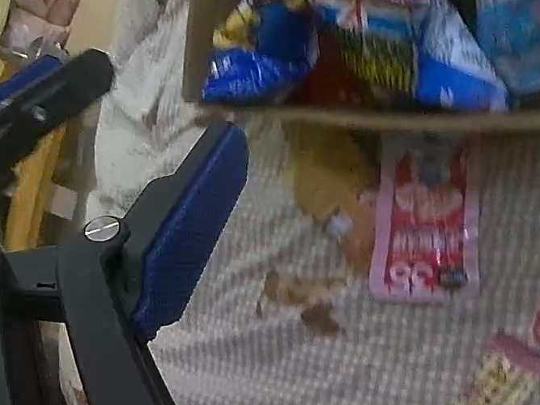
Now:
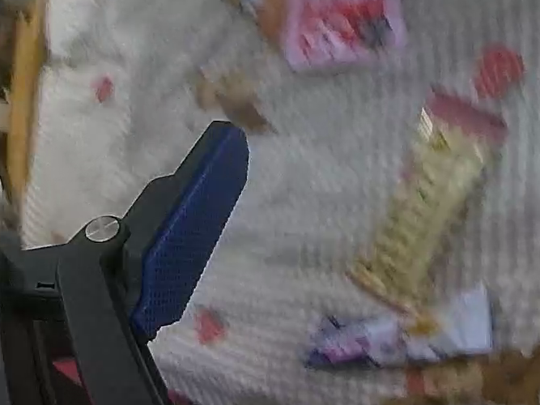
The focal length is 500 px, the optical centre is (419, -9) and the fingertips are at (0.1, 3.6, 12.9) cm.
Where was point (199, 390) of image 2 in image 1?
out of view
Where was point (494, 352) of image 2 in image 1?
out of view
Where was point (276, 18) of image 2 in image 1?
[361, 249]
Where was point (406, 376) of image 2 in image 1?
out of view
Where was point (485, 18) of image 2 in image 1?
out of view
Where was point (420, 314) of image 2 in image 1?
out of view
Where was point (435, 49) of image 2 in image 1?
[503, 299]
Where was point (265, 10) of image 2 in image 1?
[351, 239]
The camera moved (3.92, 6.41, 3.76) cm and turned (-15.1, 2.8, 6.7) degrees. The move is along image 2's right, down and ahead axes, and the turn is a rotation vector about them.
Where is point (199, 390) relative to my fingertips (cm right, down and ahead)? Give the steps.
Match in image 1: out of view, so can't triangulate
Depth by eye ≈ 18.9 cm
Right of the camera ≈ -12.1 cm
Down from the camera ≈ 21.9 cm
From the fingertips = (right, down, depth) - fingertips = (-12.1, 21.9, 18.9) - (0.1, 3.6, 12.9) = (-12.2, 18.3, 6.0) cm
Between the fingers? no
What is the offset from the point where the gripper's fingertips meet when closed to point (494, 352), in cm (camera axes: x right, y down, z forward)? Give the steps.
Match in image 1: out of view, so can't triangulate
Depth by eye ≈ 14.7 cm
Right of the camera ≈ 2.8 cm
Down from the camera ≈ 13.2 cm
From the fingertips = (right, down, depth) - fingertips = (2.8, 13.2, 14.7) - (0.1, 3.6, 12.9) = (2.7, 9.6, 1.8) cm
Between the fingers? no
